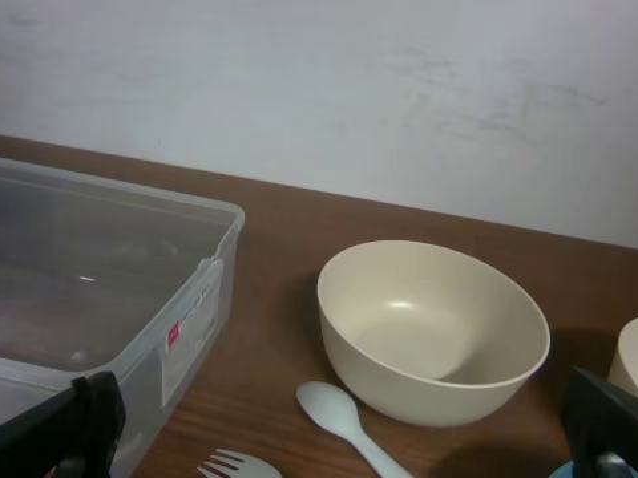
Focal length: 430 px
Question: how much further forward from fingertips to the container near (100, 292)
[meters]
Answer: 0.246 meters

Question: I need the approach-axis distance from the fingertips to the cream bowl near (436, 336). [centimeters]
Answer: 23.5 centimeters

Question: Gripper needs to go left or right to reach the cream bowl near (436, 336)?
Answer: right

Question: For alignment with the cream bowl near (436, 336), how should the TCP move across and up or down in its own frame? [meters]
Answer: 0.090 meters right / 0.164 meters down

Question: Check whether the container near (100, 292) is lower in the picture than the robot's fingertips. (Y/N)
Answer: N

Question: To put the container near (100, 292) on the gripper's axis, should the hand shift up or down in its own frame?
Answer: down

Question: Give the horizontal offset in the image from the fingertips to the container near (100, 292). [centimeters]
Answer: 20.2 centimeters left

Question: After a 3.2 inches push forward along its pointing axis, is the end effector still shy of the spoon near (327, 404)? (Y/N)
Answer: Y

